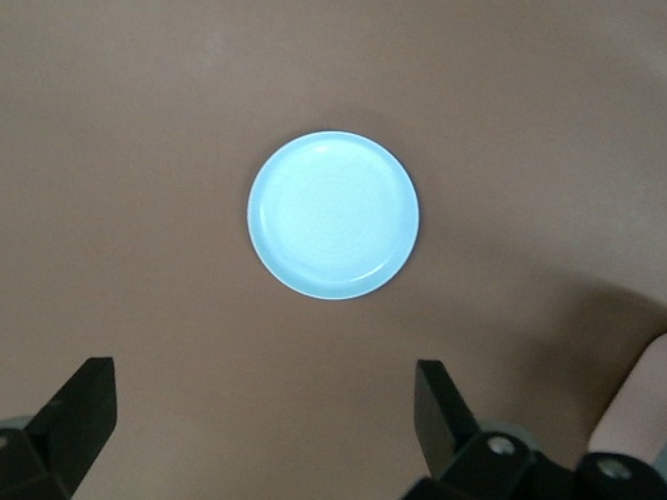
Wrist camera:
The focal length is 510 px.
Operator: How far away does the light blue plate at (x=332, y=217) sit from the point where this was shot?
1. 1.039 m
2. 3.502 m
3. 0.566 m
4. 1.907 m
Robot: 3
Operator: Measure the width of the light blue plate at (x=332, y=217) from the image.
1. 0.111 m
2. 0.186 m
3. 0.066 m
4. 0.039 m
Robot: 2
